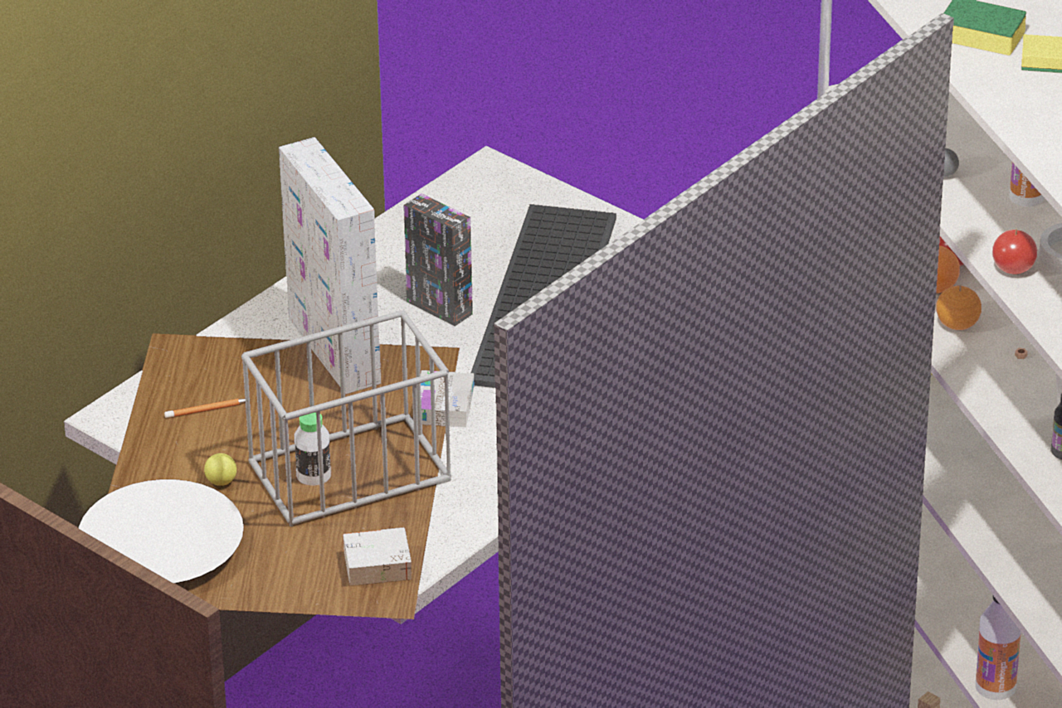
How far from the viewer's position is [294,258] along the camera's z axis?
545.5 centimetres

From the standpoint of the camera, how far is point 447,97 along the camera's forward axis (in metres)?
7.710

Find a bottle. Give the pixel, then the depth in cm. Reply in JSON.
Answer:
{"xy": [310, 451], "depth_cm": 521.7}

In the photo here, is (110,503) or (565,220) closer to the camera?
(110,503)

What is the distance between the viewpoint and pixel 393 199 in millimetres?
7427

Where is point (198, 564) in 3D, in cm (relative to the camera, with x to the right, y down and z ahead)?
(-43.2, 27.4, 510.9)

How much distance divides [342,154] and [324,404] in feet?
3.274

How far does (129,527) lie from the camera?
5177 mm

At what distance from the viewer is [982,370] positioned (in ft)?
18.806

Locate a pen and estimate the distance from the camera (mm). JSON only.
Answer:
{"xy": [203, 408], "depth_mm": 5379}

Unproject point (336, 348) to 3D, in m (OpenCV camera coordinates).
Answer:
(-0.267, -0.007, 5.394)

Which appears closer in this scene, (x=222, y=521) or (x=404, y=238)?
(x=222, y=521)

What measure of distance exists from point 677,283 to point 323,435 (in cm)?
60.4

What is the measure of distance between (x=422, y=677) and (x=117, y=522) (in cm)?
124.7

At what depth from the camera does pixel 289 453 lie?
16.766 ft

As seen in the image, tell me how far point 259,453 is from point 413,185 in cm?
220.9

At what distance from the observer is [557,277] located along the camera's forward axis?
18.378ft

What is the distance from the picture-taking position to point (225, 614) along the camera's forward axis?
20.520 ft
